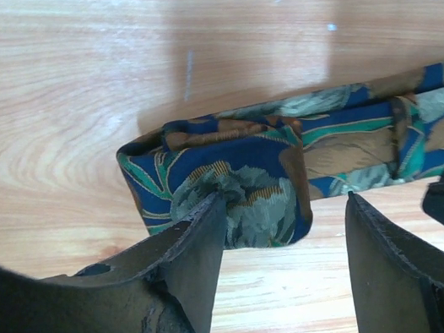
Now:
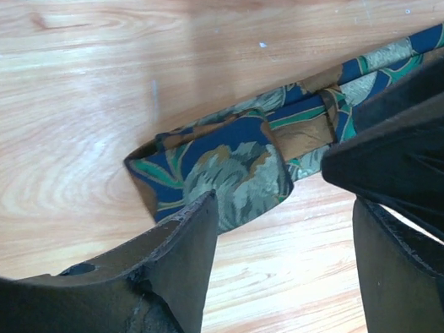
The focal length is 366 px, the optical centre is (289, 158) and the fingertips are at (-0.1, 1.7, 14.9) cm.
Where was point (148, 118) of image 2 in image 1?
[177, 97]
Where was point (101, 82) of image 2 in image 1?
[125, 45]
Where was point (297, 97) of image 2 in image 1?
[361, 101]
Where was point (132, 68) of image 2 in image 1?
[166, 33]
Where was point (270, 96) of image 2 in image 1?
[329, 95]
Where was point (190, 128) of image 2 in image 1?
[220, 119]
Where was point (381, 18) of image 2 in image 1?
out of view
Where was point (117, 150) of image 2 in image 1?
[133, 130]
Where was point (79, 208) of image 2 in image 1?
[83, 188]
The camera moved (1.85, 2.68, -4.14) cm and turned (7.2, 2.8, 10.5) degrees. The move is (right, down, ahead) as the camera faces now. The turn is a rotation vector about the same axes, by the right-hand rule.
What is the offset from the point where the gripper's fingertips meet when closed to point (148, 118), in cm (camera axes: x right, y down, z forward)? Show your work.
Same point in image 1: (177, 97)
Lens distortion: small
With the camera's turn undone = (177, 97) rotated by (-7.2, -2.8, -10.5) degrees = (153, 166)
Disparity in y = 166 - 118 = 48 px
Pixels from centre = 166 - 158 = 8 px
Depth = (focal length × move down - pixels from centre × move ahead) / disparity = (366 × 2.68 - 8 × (-4.14)) / 48 = (980.88 - (-33.12)) / 48 = 1014 / 48 = 21.1 cm
Right of the camera = (x - centre x) × depth / focal length = (148 - 289) × 21.1 / 366 = -8.1 cm
Down from the camera = (y - centre y) × depth / focal length = (118 - 158) × 21.1 / 366 = -2.3 cm
Offset = (right, down, depth) - fingertips = (-8.1, -2.3, 21.1) - (-0.1, 1.7, 14.9) = (-8.0, -4.0, 6.2) cm
If I closed now, would that point be between the fingertips? no
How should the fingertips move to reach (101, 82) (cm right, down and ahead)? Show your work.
Same point in image 1: (125, 45)
Lens distortion: small
With the camera's turn undone = (125, 45) rotated by (-7.2, -2.8, -10.5) degrees = (94, 124)
Disparity in y = 124 - 82 = 42 px
Pixels from centre = 124 - 158 = -34 px
Depth = (focal length × move down - pixels from centre × move ahead) / disparity = (366 × 2.68 - (-34) × (-4.14)) / 42 = (980.88 - 140.76) / 42 = 840.12 / 42 = 20.0 cm
Right of the camera = (x - centre x) × depth / focal length = (101 - 289) × 20.0 / 366 = -10.3 cm
Down from the camera = (y - centre y) × depth / focal length = (82 - 158) × 20.0 / 366 = -4.2 cm
Offset = (right, down, depth) - fingertips = (-10.3, -4.2, 20.0) - (-0.1, 1.7, 14.9) = (-10.2, -5.9, 5.1) cm
If I closed now, would that point be between the fingertips? no
